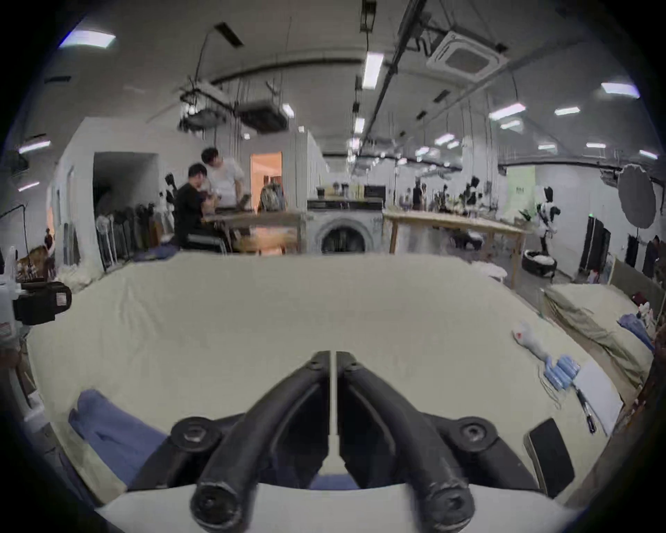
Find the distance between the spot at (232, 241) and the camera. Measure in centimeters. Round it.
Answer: 188
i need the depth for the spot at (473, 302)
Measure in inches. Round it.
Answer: 22
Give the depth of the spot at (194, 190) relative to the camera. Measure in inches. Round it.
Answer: 59
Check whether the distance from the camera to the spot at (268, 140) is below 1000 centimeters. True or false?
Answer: True
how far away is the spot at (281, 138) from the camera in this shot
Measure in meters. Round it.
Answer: 5.43
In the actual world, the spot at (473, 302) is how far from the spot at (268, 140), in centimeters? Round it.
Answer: 702
